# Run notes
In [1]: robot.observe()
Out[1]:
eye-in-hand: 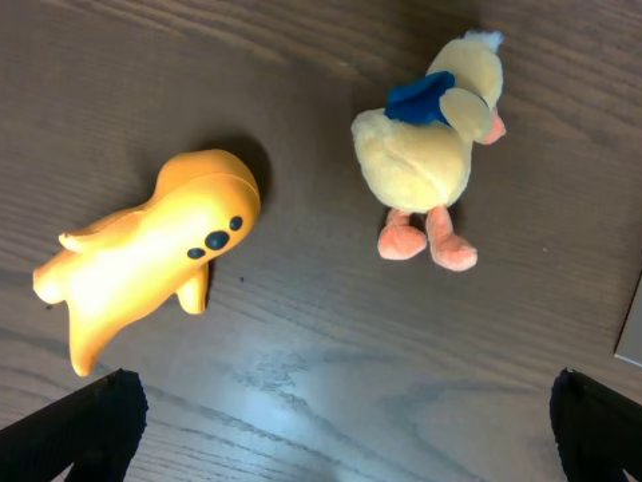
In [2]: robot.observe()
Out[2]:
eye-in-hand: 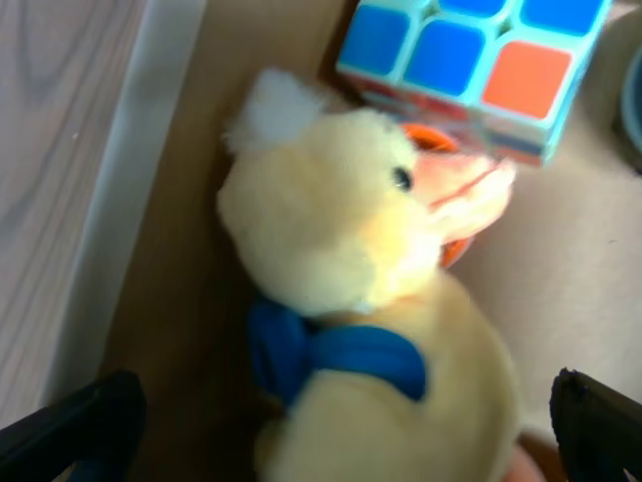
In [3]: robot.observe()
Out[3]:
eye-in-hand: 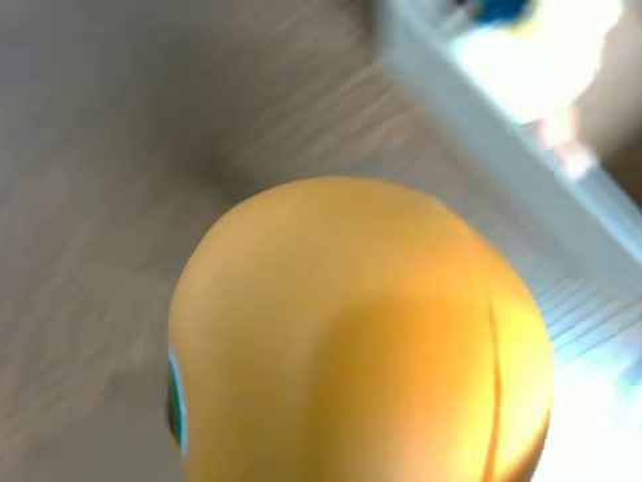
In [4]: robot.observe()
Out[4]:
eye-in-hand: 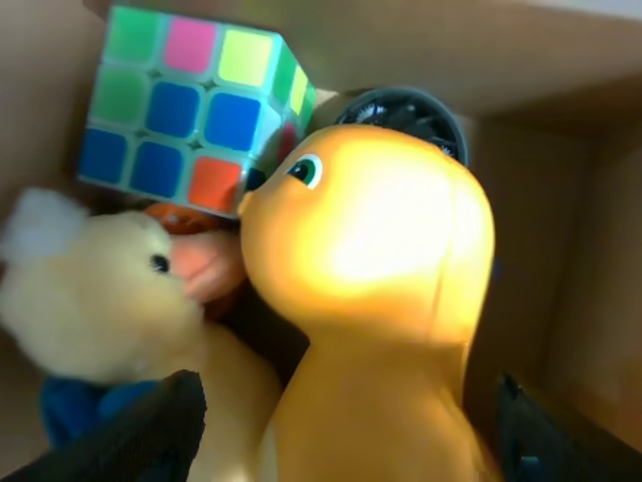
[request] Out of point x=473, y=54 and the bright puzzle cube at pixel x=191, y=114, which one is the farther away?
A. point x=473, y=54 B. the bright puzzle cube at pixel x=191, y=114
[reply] B
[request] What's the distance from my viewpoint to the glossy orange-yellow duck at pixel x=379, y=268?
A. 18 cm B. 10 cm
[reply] B
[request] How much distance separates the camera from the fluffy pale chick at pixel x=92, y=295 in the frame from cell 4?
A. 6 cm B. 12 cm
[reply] B
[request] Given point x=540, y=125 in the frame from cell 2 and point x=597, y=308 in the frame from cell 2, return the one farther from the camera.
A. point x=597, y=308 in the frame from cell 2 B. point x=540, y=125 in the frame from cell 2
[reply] A
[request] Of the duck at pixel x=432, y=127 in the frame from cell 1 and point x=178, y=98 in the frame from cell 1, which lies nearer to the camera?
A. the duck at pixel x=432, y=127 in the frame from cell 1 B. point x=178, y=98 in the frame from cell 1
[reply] A
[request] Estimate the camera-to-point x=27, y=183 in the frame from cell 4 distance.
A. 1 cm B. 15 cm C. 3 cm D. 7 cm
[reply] B
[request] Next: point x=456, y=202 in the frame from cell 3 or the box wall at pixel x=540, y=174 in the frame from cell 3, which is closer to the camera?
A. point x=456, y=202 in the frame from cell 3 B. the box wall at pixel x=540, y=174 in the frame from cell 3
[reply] B
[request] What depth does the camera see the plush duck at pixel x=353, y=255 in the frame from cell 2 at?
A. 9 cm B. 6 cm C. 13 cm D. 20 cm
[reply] A
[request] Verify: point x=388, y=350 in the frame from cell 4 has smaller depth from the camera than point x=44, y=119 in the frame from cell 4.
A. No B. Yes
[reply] B
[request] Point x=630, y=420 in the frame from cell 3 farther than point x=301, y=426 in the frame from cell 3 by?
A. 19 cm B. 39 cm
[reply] A
